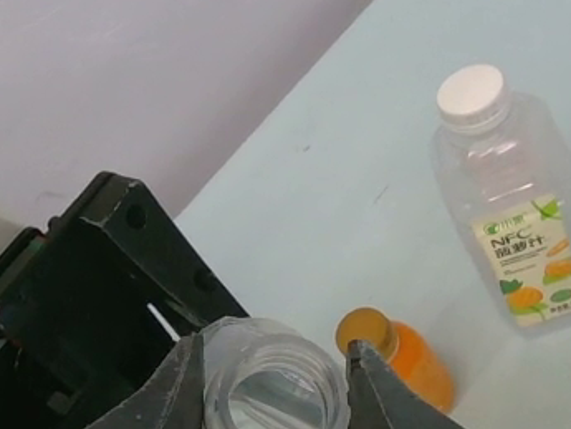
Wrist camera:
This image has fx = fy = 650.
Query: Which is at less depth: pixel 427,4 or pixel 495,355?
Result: Pixel 495,355.
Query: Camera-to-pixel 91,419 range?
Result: About 21.6 cm.
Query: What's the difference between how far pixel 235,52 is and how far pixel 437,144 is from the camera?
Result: About 46.5 cm.
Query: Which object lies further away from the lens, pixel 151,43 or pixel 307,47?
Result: Pixel 307,47.
